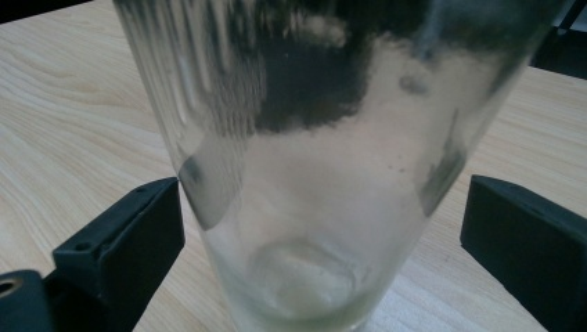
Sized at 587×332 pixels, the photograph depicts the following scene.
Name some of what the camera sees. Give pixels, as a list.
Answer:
- jar (319, 139)

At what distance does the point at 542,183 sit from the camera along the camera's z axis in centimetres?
23.7

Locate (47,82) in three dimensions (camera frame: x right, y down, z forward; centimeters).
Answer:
(-26.6, -9.0, 32.3)

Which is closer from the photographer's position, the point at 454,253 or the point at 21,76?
the point at 454,253

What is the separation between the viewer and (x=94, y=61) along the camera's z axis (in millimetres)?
358

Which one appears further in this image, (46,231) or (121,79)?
(121,79)

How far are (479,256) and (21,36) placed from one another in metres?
0.558

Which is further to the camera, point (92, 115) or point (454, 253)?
point (92, 115)

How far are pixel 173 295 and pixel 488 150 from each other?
0.888ft

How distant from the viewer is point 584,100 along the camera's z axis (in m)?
0.322

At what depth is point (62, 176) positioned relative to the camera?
0.754ft

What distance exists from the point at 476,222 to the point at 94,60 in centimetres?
42.8

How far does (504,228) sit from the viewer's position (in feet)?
0.241

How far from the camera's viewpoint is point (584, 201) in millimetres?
224

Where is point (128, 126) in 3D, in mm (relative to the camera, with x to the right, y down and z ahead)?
(-151, -36, 274)

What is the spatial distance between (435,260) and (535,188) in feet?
0.379

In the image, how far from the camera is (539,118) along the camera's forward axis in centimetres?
29.8

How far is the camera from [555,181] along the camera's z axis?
238 mm
